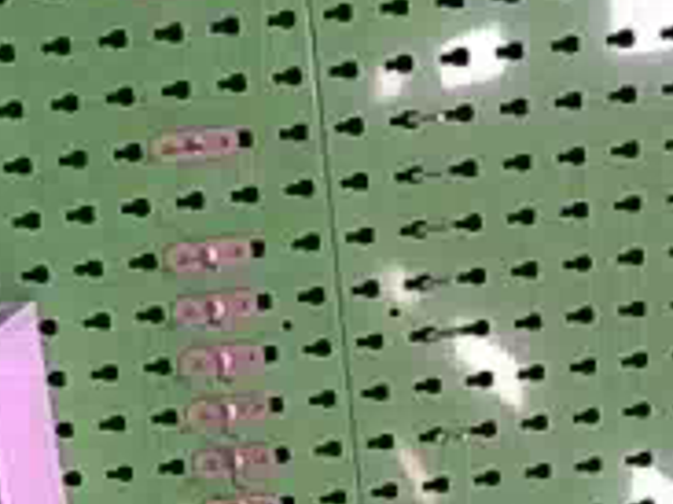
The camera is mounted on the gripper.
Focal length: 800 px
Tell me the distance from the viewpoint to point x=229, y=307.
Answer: 28.7 inches
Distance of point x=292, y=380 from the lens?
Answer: 29.4 inches
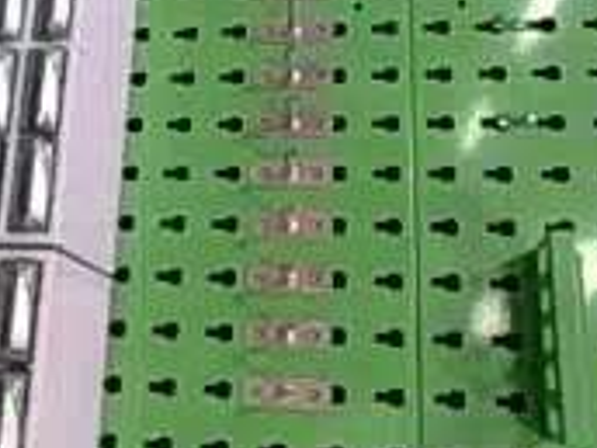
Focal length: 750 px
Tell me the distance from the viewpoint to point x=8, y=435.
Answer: 20.2 inches
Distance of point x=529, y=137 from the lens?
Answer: 27.9 inches
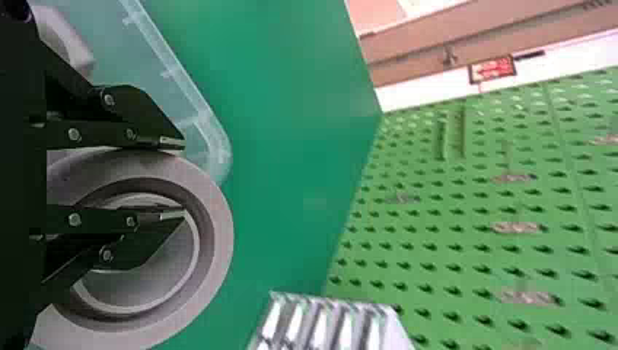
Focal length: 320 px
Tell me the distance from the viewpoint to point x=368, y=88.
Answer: 42.7 inches
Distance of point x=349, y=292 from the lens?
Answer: 26.7 inches
